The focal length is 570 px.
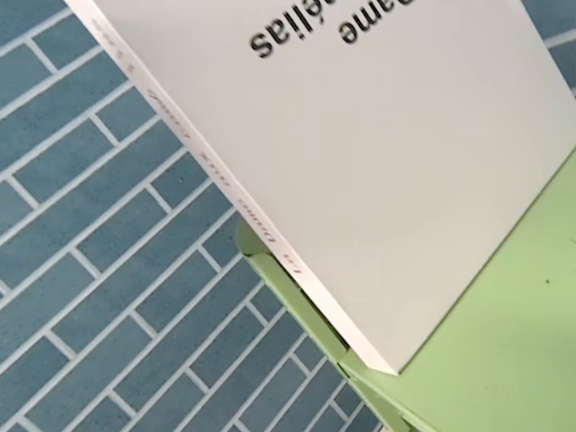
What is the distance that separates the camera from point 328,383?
2.363 feet

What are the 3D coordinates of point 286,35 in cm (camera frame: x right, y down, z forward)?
(0.1, -6.6, 22.8)

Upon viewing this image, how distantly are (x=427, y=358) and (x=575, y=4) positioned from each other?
0.854ft

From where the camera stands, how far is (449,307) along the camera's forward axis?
258mm

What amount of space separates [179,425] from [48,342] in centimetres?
15.4

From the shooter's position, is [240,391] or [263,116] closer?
[263,116]

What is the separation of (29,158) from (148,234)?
0.419 feet

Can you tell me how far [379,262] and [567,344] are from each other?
8.2 cm

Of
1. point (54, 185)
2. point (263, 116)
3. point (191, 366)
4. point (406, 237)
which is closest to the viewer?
point (263, 116)

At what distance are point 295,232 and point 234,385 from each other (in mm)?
475

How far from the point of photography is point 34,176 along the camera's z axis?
59.2cm

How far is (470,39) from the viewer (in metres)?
0.261

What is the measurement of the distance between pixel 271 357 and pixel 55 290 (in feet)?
0.781

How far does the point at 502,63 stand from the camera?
0.880ft

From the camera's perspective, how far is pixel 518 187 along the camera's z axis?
0.273 metres

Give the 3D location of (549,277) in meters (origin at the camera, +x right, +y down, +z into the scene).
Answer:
(0.115, 0.026, 0.234)

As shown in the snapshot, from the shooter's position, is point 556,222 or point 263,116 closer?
point 263,116

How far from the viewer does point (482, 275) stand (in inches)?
10.43

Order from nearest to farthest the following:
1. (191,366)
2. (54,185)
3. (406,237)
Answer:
(406,237) < (54,185) < (191,366)

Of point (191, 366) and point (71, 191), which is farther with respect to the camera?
point (191, 366)

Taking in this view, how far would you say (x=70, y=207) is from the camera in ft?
1.983

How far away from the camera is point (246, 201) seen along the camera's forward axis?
23.2cm

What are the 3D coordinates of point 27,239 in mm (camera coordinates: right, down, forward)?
(-235, 21, 589)
